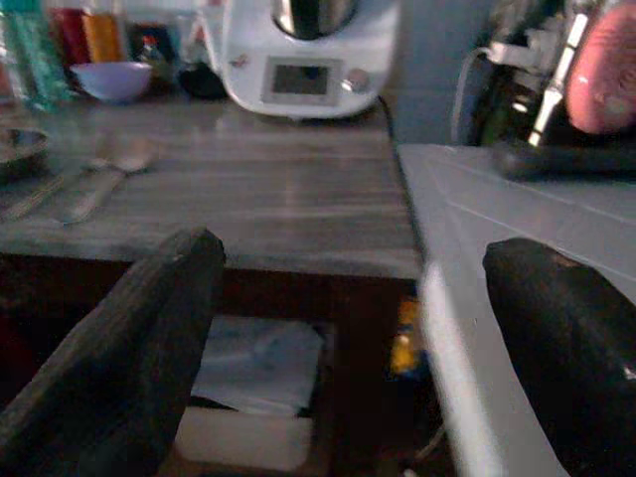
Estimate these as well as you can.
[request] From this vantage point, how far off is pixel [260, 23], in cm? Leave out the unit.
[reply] 68.6
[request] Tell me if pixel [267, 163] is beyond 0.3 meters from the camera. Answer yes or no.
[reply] Yes
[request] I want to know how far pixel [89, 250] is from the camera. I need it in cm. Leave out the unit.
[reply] 32.8
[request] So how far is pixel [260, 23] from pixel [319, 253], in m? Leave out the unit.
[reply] 0.531
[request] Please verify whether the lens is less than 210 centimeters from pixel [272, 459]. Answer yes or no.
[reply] Yes
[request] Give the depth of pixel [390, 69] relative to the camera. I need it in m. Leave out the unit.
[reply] 0.638
